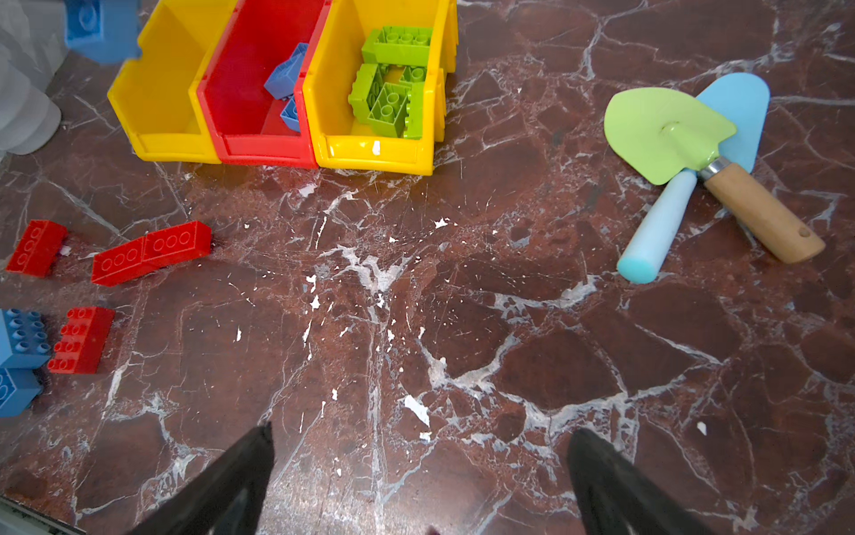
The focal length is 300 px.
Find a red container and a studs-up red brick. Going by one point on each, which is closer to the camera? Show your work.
Red container: at (268, 26), depth: about 36.5 cm
Studs-up red brick: at (170, 246), depth: about 32.8 cm
Compare the depths: 32.8 < 36.5
Closer to the camera: studs-up red brick
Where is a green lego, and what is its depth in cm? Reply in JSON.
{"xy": [363, 95], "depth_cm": 31.6}
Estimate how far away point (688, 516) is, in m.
0.061
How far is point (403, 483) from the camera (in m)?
0.234
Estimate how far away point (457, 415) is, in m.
0.241
